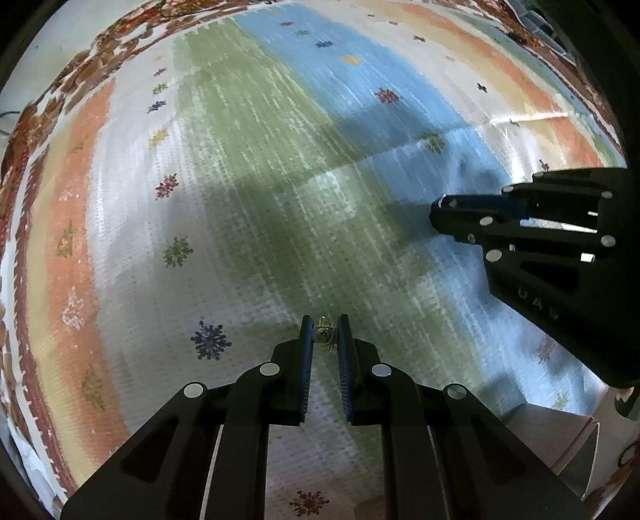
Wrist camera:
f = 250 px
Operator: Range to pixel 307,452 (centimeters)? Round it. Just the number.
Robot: 11
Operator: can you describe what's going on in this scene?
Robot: a black two-fingered gripper is reaching over a table covered with a shiny striped cloth dotted with small snowflake-like shapes. there's a small metallic thing at its fingertips, and another black robot part comes in from the right. an open cardboard-looking box is partly visible near the lower right.
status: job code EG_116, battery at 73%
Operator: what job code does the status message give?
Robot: the job code is EG_116.
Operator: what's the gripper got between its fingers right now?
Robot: it has a small, shiny silver and gold-looking object between its fingertips.
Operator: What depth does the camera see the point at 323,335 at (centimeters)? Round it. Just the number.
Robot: 12
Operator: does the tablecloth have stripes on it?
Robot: yes, several coloured stripes
